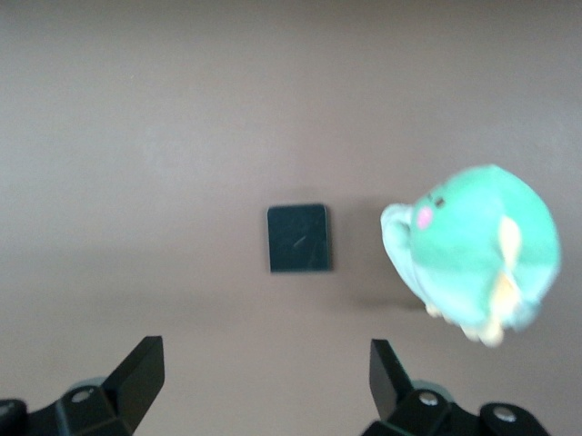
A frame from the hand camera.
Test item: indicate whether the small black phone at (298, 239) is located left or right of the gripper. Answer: right
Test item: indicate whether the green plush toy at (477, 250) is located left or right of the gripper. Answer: right
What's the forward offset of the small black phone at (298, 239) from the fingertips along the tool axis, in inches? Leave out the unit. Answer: 10.7
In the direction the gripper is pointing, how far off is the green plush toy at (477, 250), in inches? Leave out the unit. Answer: 3.3
